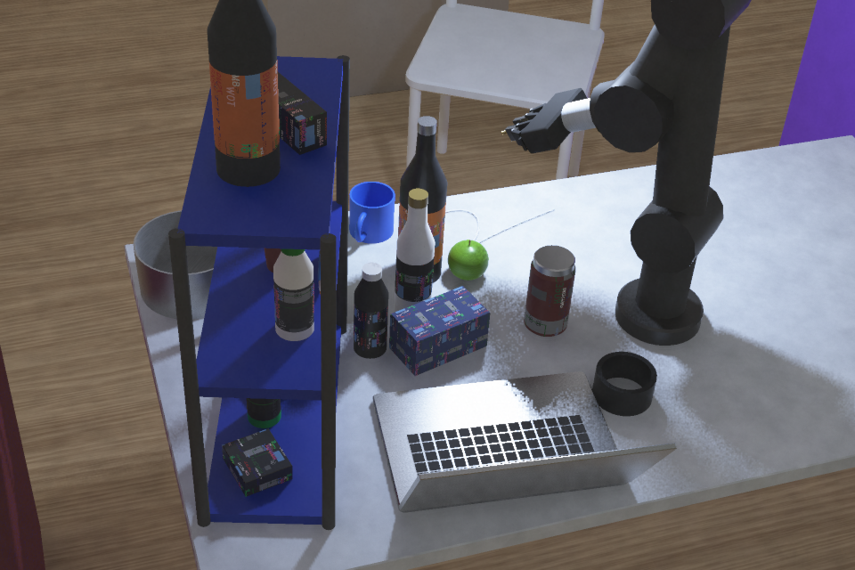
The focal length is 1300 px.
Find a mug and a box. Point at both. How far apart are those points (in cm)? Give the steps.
Mug: pixel (371, 212), depth ≈ 221.7 cm
Box: pixel (256, 462), depth ≈ 179.6 cm
Gap in the image plane ≈ 39.5 cm
Depth gap = 221.7 - 179.6 = 42.1 cm
Total distance = sqrt(gap in the image plane^2 + depth gap^2) = sqrt(39.5^2 + 42.1^2) = 57.7 cm
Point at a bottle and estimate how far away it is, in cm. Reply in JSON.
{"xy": [294, 295], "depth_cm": 163.1}
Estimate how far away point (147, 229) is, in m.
2.123
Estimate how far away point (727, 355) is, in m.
2.081
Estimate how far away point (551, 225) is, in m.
2.326
